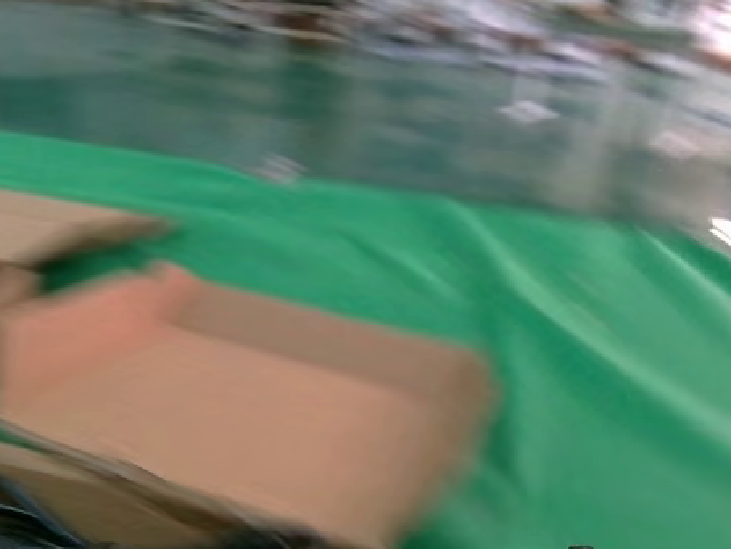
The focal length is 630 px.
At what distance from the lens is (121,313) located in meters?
0.430

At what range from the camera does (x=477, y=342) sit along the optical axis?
0.496 m

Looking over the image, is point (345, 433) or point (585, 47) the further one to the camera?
point (585, 47)

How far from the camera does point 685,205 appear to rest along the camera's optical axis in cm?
285.4

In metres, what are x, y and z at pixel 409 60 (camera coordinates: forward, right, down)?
(4.934, 0.331, -1.637)

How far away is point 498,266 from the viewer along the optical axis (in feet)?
1.995

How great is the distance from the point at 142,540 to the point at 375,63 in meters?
4.910

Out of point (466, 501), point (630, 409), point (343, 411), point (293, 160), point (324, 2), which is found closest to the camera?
point (466, 501)

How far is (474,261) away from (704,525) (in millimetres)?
312

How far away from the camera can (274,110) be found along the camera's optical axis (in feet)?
12.462

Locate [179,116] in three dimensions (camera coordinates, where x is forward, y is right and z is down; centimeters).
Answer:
(357.5, -106.3, -90.0)

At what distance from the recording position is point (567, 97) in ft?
14.110

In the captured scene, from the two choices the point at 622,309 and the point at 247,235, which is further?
the point at 247,235

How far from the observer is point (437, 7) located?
15.786ft

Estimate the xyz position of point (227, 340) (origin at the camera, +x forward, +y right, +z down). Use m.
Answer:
(0.466, -0.103, 0.050)

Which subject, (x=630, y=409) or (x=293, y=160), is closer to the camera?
(x=630, y=409)

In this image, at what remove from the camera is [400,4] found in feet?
16.008

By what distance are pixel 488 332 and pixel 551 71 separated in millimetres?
4574

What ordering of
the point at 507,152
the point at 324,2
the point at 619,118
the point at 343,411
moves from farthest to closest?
the point at 324,2 > the point at 619,118 > the point at 507,152 > the point at 343,411

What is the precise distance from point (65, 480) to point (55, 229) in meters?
0.364

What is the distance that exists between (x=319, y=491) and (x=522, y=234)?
1.437 feet

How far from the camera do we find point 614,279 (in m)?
0.606

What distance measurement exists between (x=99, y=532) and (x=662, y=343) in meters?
0.435
